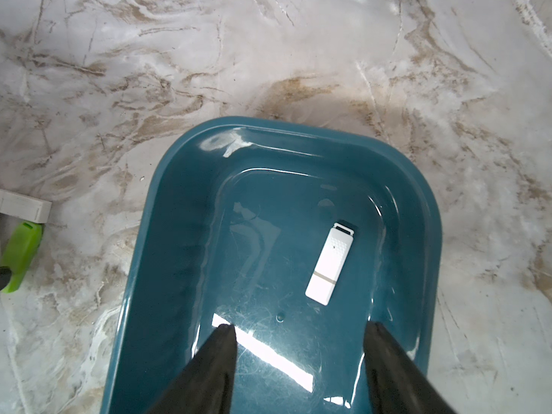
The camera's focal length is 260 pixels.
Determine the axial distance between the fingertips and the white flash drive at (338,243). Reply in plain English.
Approximately 90 mm.
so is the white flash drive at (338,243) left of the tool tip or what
No.
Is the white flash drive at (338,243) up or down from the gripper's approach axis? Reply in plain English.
You'd move down.
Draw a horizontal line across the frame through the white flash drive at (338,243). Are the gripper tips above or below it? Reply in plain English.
The gripper tips appear below the white flash drive at (338,243) in the frame.
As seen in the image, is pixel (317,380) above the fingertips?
No.
